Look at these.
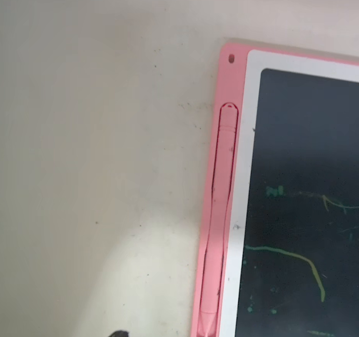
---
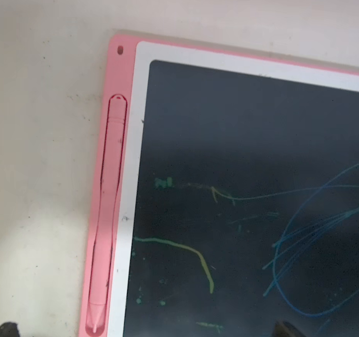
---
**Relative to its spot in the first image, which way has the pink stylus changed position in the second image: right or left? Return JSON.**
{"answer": "left"}

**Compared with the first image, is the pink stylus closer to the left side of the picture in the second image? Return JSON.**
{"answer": "yes"}

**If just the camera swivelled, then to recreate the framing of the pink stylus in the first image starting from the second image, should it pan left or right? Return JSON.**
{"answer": "left"}

